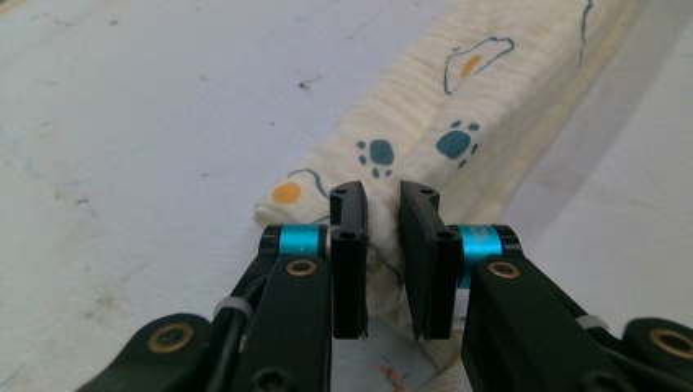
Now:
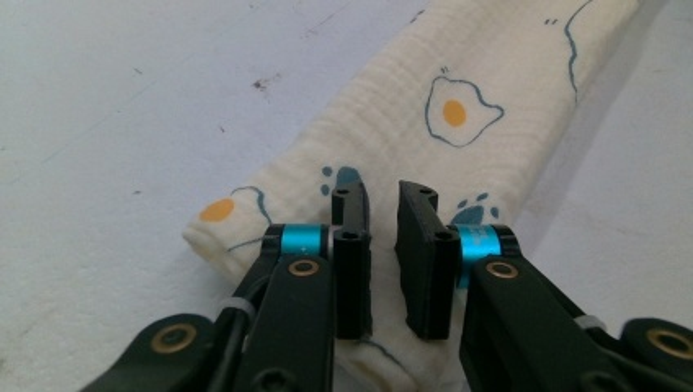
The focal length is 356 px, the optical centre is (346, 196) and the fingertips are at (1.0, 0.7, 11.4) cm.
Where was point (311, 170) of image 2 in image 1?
[348, 146]
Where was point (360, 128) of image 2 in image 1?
[386, 110]
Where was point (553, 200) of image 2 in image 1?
[566, 176]
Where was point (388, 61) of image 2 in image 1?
[404, 57]
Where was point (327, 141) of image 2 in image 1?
[359, 122]
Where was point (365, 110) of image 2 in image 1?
[389, 97]
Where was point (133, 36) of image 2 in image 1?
[199, 50]
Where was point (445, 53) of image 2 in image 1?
[454, 38]
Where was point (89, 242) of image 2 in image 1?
[169, 214]
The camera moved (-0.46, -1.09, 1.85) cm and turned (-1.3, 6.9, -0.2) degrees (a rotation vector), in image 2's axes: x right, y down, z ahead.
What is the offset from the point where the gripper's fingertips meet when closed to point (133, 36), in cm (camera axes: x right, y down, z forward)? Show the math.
In image 1: (199, 50)
Lens distortion: small, but the point shifts too little to triangulate reliably
Estimated depth ≈ 17.4 cm
Right of the camera ≈ -10.6 cm
Down from the camera ≈ -7.9 cm
From the fingertips = (right, down, depth) − fingertips = (-10.6, -7.9, 17.4) − (1.0, 0.7, 11.4) = (-11.6, -8.6, 6.0) cm
Would closing now pinch that exact spot? no
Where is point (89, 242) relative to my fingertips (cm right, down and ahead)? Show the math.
In image 1: (169, 214)
Lens distortion: small
Corrected for the turn = (169, 214) rotated by (1.3, -6.9, 0.2) degrees = (112, 206)
Shift in y = 206 − 242 = -36 px
Pixels from centre = 206 − 196 = 10 px
Depth = (focal length × move down − pixels from centre × move ahead) / shift = (356 × (-1.09) − 10 × 1.85) / (-36) = (-388.04 − 18.5) / (-36) = -406.54 / (-36) = 11.3 cm
Right of the camera = (x − centre x) × depth / focal length = (89 − 346) × 11.3 / 356 = -8.2 cm
Down from the camera = (y − centre y) × depth / focal length = (242 − 196) × 11.3 / 356 = 1.5 cm
From the fingertips = (right, down, depth) − fingertips = (-8.2, 1.5, 11.3) − (1.0, 0.7, 11.4) = (-9.2, 0.8, -0.1) cm
Would closing now pinch that exact spot? no
